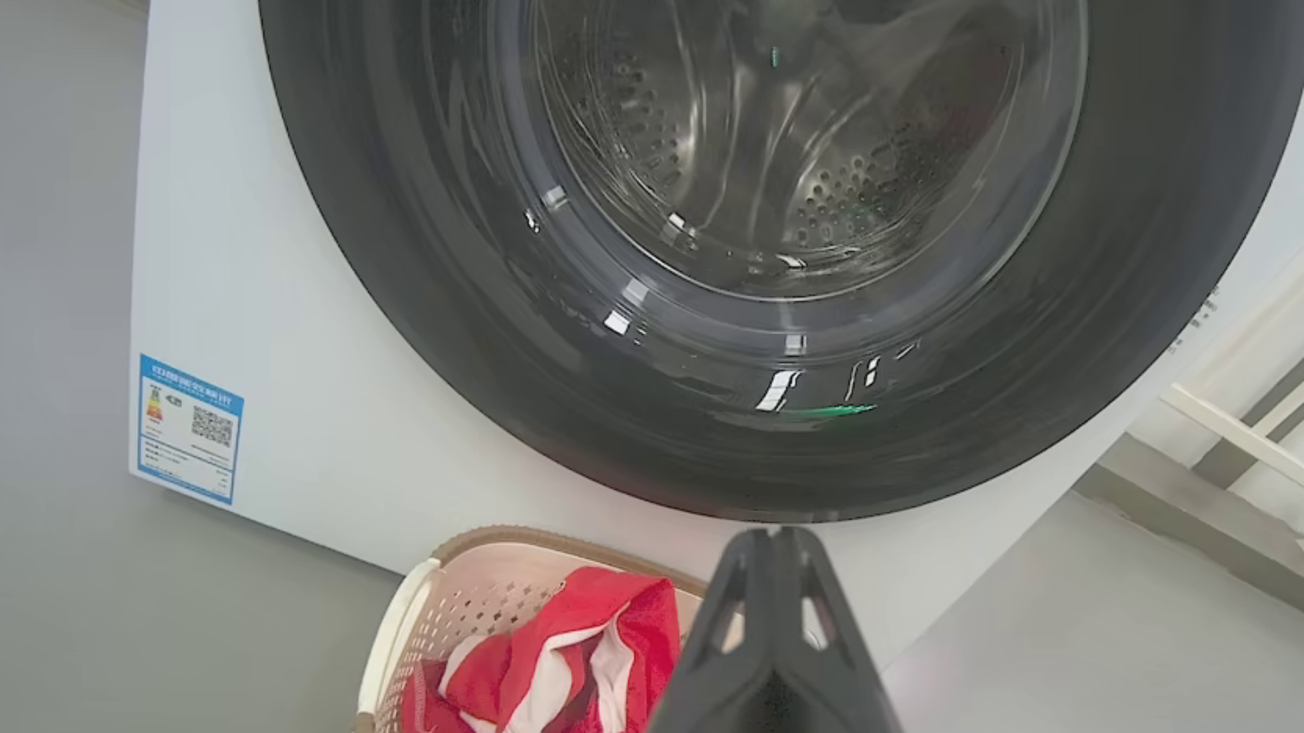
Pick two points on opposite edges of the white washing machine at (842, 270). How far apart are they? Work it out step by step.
True span: about 67.3 cm
Edge pixels: (135, 270), (1276, 270)
Apparent span = 1276 - 135 = 1141 px
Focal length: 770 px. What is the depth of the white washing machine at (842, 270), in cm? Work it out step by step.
Distance from the camera = focal length * true span / apparent span = 770 * 67.3 / 1141 = 45.4 cm
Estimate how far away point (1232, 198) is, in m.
0.37
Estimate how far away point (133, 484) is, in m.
0.56
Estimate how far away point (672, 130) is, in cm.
44.7
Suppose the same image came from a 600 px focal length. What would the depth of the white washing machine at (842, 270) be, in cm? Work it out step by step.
Distance from the camera = focal length * true span / apparent span = 600 * 67.3 / 1141 = 35.4 cm
